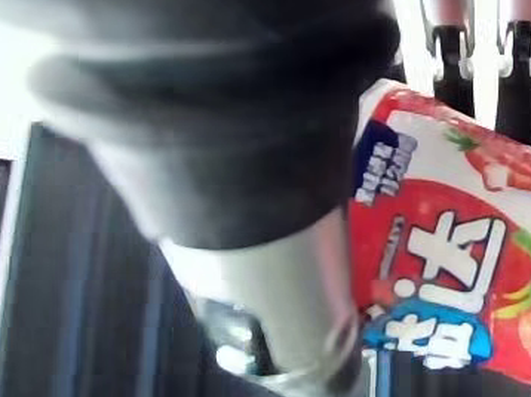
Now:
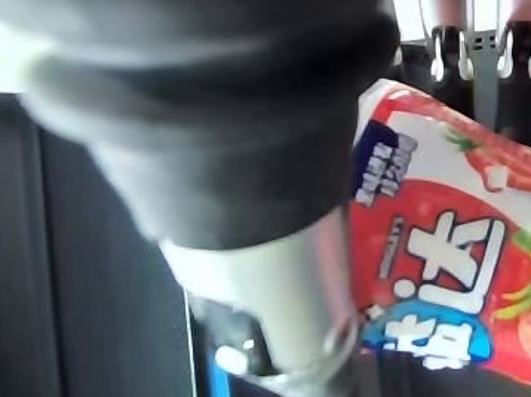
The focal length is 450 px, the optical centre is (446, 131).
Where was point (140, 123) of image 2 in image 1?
on the gripper
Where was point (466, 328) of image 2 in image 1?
moved
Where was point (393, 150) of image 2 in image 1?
moved
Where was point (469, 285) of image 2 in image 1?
moved
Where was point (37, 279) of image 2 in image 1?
hidden
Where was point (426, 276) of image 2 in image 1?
moved
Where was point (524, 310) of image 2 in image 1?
moved
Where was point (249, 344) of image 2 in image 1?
on the gripper
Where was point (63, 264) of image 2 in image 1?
hidden
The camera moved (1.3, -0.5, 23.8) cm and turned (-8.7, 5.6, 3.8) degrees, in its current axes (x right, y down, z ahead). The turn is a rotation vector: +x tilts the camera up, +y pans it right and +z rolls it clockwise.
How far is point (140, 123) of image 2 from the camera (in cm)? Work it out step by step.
In image 1: it moves with the camera, so can't triangulate
Depth by eye ≈ 5.0 cm
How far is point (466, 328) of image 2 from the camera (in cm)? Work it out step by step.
In image 1: it moved, so can't triangulate
Depth by eye ≈ 9.6 cm
